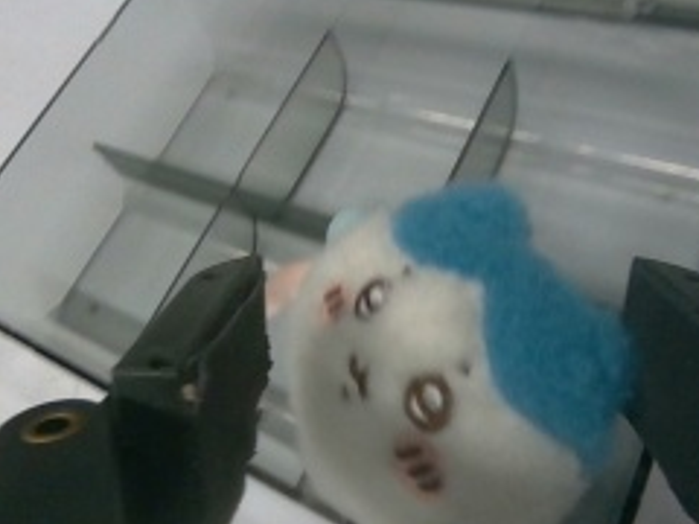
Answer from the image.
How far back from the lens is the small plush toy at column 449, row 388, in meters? 0.098 m
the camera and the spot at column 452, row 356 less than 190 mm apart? yes
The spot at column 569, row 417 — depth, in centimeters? 8.4 cm
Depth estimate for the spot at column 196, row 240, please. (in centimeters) 20.6 cm
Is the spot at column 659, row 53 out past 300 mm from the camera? no
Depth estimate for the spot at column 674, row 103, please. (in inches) 6.6 in
